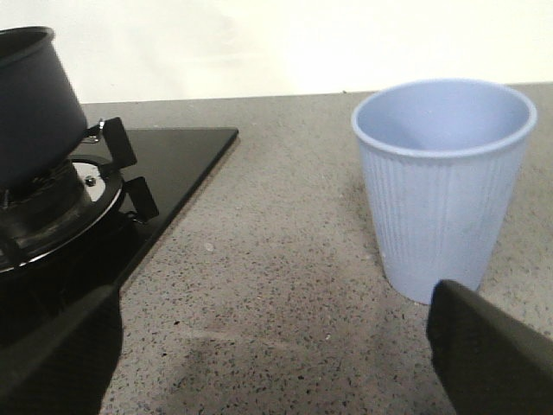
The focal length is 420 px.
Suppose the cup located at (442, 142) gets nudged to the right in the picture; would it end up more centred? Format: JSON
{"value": "no"}

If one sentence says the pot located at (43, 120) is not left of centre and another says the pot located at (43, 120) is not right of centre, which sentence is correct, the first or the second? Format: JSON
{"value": "the second"}

